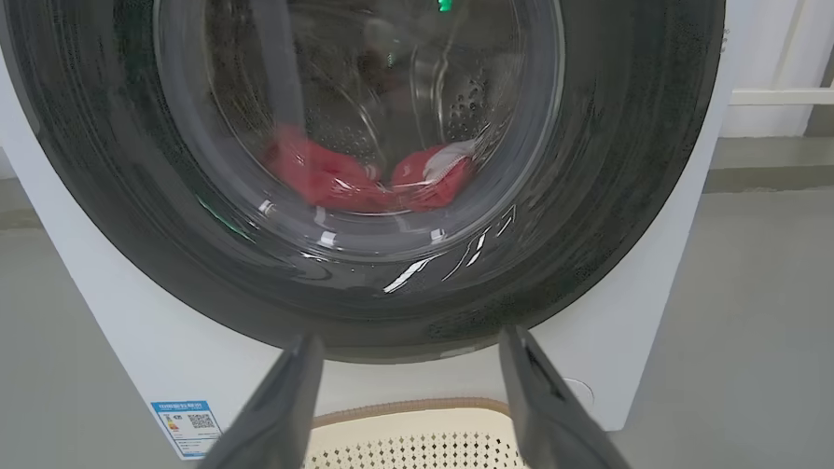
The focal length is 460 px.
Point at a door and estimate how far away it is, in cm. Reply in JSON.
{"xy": [620, 213], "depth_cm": 35.3}
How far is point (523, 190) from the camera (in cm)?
38.1
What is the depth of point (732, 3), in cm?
31.8
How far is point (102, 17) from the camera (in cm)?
30.0
